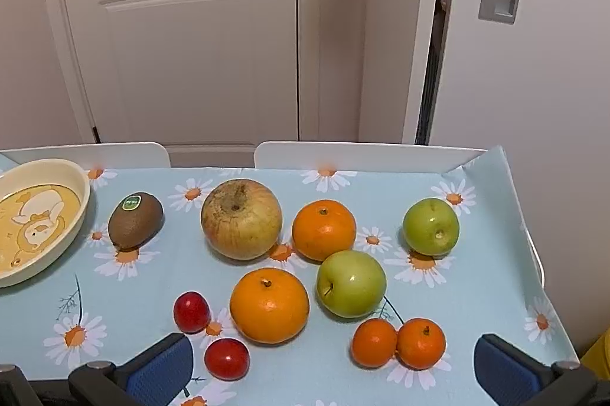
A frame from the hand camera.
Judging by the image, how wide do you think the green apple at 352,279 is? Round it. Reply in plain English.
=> Edge to edge, the green apple at 352,279 spans 5 cm.
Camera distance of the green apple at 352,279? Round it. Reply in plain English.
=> Seen from the camera, the green apple at 352,279 lies at a depth of 34 cm.
